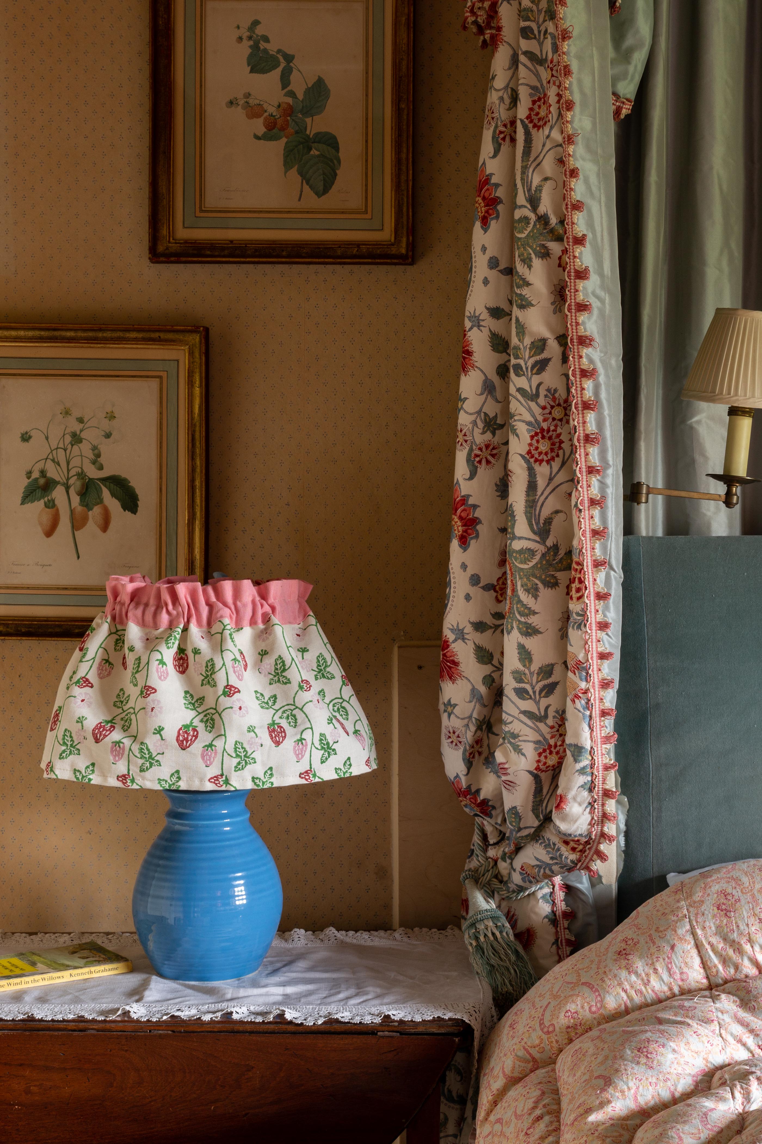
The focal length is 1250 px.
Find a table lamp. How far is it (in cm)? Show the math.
Location: (206, 747)
Opposite edges: (196, 579), (209, 981)
Apparent size = √((209 - 196)² + (981 - 579)²) = 402 px
True size ≈ 45.9 cm
Depth = focal length · true size / apparent size = 1250 · 45.9 / 402 = 142.7 cm
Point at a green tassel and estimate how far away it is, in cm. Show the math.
Location: (496, 951)
Opposite edges: (466, 882), (517, 1000)
Apparent size = √((517 - 466)² + (1000 - 882)²) = 129 px
True size ≈ 15.1 cm
Depth = focal length · true size / apparent size = 1250 · 15.1 / 129 = 146.3 cm
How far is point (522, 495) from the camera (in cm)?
146.8
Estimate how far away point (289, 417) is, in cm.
177.2
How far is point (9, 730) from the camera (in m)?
1.768
